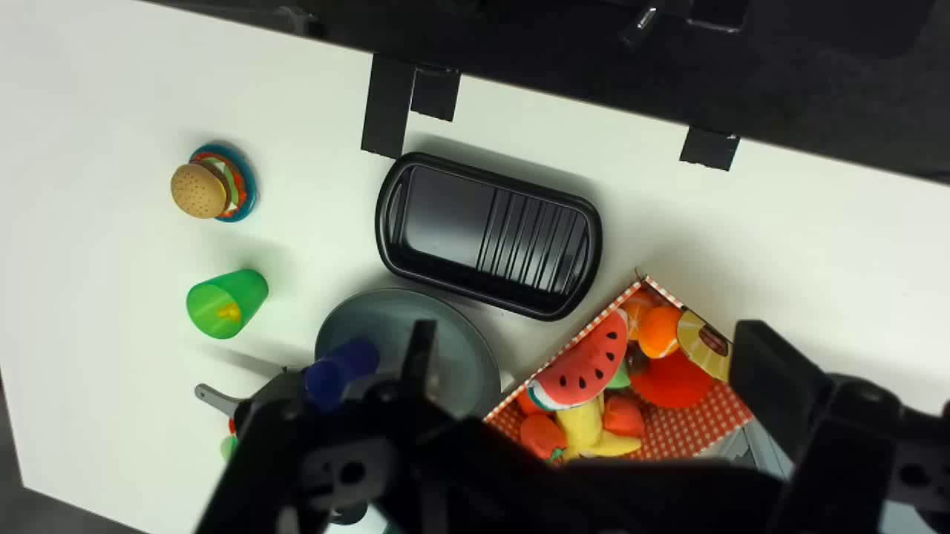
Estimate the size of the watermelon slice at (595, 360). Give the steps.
Actual size ≈ 11.4 cm
Endpoints: (541, 407), (626, 335)
Size in the image = √((626 - 541)² + (407 - 335)²) = 111 px
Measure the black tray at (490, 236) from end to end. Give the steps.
Actual size ≈ 25.9 cm
Endpoints: (377, 206), (596, 268)
Size in the image = √((596 - 377)² + (268 - 206)²) = 228 px
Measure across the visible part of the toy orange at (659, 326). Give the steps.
Actual size ≈ 5.3 cm
Endpoints: (656, 358), (662, 306)
Size in the image = √((662 - 656)² + (358 - 306)²) = 52 px
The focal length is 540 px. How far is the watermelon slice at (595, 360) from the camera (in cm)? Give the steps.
Distance = focal length × actual size / size in the image = 540 × 11.4 / 111 = 55.5 cm
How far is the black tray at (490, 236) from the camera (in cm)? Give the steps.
Distance = focal length × actual size / size in the image = 540 × 25.9 / 228 = 61.3 cm
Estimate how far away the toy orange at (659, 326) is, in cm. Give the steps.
Distance = focal length × actual size / size in the image = 540 × 5.3 / 52 = 55.0 cm
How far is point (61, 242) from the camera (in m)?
0.803
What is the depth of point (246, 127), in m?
0.664
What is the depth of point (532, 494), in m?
0.080
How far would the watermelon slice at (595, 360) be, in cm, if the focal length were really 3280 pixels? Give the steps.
Distance = focal length × actual size / size in the image = 3280 × 11.4 / 111 = 336.9 cm
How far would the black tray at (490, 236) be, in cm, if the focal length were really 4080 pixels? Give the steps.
Distance = focal length × actual size / size in the image = 4080 × 25.9 / 228 = 463.5 cm
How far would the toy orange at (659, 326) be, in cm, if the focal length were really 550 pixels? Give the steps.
Distance = focal length × actual size / size in the image = 550 × 5.3 / 52 = 56.1 cm
